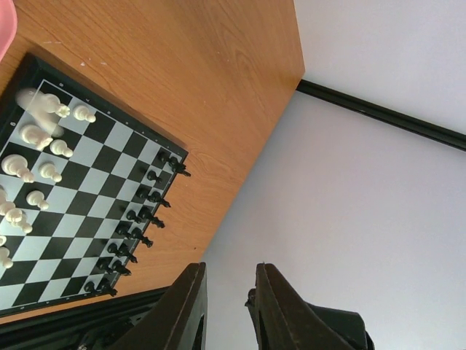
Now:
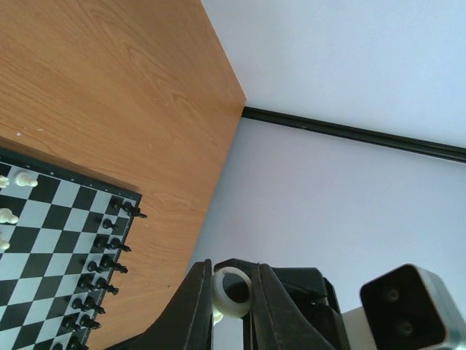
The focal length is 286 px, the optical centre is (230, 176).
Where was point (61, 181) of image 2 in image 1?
[116, 122]
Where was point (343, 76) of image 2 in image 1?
[427, 58]
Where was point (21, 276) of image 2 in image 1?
[67, 212]
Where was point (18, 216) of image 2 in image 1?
[72, 150]
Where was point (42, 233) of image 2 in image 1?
[91, 173]
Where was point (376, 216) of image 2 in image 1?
[424, 220]
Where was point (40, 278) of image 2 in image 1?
[83, 217]
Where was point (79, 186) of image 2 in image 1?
[132, 131]
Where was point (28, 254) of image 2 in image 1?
[75, 191]
